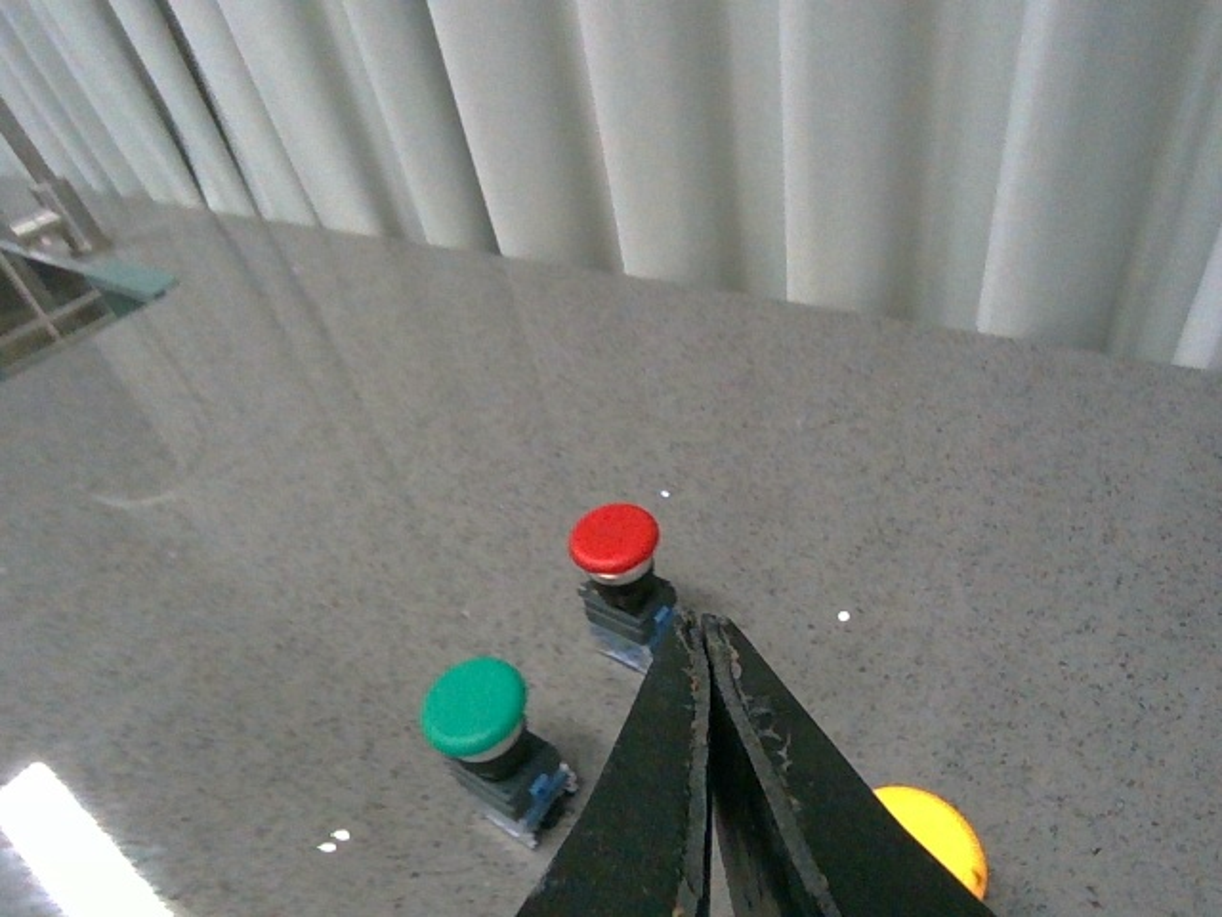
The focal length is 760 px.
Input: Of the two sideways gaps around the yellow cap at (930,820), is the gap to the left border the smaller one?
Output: no
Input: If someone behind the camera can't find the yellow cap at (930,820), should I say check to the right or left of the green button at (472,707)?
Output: right
